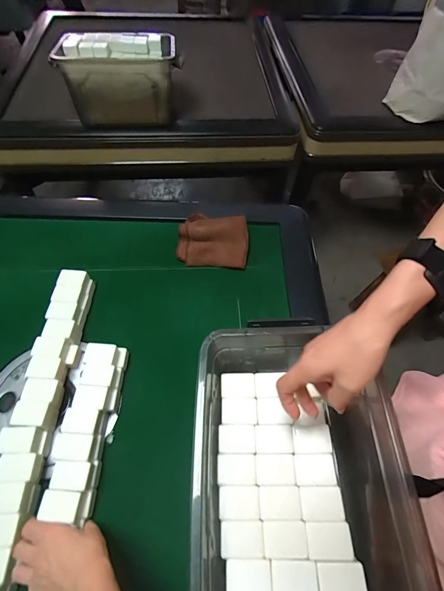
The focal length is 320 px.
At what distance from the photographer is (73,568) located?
0.33 m

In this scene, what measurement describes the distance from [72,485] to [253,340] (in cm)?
31.6

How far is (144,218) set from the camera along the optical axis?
772mm

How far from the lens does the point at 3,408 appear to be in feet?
1.75

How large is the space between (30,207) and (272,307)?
0.61 meters

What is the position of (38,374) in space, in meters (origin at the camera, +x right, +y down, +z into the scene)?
(-0.294, 0.127, 0.513)

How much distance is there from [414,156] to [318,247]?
2.720ft

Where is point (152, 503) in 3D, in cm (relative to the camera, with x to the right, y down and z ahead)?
(-10.4, 31.1, 48.0)

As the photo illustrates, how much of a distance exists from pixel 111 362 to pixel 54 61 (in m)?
0.77

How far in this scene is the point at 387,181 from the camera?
1.78 meters

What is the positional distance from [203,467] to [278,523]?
0.374ft

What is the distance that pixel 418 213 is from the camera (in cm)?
185.5

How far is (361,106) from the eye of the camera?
116.6cm

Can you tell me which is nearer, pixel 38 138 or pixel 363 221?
pixel 38 138

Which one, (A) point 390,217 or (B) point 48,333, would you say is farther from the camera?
(A) point 390,217

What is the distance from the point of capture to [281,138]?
3.289 feet

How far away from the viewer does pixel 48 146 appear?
941 mm

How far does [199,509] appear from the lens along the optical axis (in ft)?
1.14

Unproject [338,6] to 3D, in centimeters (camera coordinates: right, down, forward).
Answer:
(70.1, -173.4, 192.3)

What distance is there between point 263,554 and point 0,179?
47.21 inches

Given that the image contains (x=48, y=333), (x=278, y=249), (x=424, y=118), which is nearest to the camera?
(x=48, y=333)

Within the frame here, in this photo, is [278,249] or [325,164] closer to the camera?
[278,249]

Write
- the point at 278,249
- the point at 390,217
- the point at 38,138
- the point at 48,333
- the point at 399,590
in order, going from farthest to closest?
the point at 390,217 > the point at 38,138 > the point at 278,249 > the point at 48,333 > the point at 399,590
